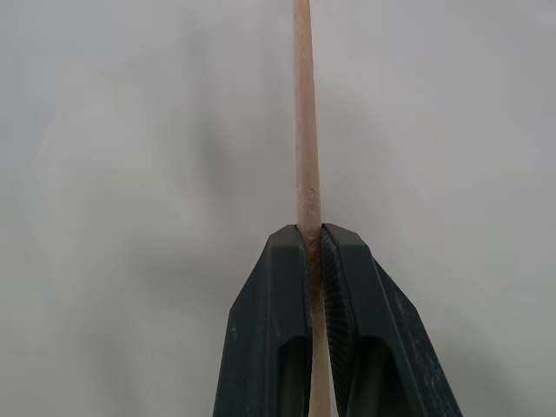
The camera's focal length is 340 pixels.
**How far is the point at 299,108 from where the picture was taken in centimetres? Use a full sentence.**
From where the picture was taken, the point at 299,108 is about 10.0cm away.

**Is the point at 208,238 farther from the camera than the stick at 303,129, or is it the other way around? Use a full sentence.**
Depth comparison of the point at 208,238 and the stick at 303,129: the farther is the point at 208,238.

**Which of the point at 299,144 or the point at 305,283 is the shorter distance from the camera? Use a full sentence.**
Comparing the point at 299,144 with the point at 305,283, the nearer to the camera is the point at 305,283.

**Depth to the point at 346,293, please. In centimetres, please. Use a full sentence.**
Judging by eye, the point at 346,293 is 6.6cm from the camera.

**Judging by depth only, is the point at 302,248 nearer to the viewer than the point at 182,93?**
yep

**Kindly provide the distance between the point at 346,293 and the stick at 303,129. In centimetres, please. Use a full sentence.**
Measured point to point, the point at 346,293 and the stick at 303,129 are 5.1cm apart.

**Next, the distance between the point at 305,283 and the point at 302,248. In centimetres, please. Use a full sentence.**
The point at 305,283 and the point at 302,248 are 1.1cm apart.

